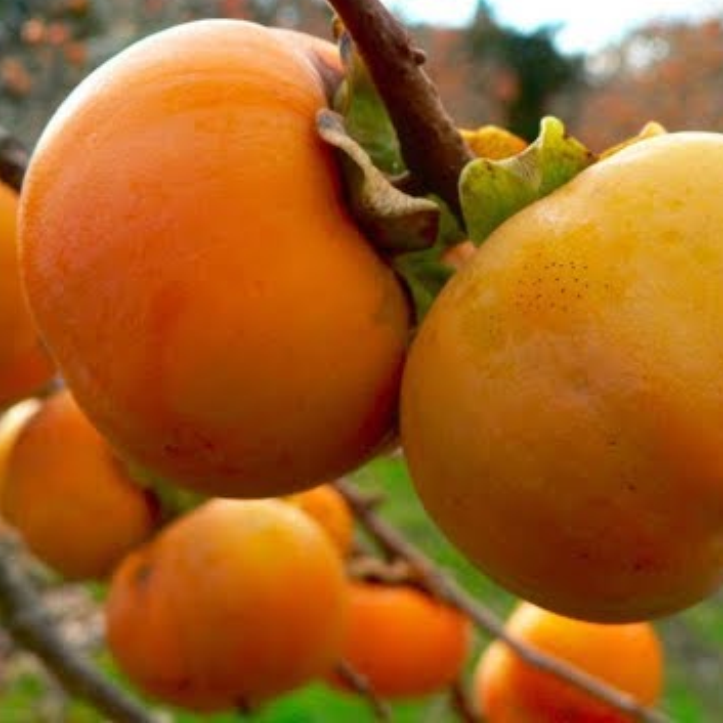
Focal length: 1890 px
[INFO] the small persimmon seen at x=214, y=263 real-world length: 7.3cm
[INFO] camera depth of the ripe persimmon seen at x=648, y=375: 27.3cm
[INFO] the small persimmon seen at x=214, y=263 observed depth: 28.3cm
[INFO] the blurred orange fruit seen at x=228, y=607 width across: 6.4cm
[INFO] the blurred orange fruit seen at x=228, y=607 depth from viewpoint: 48.5cm
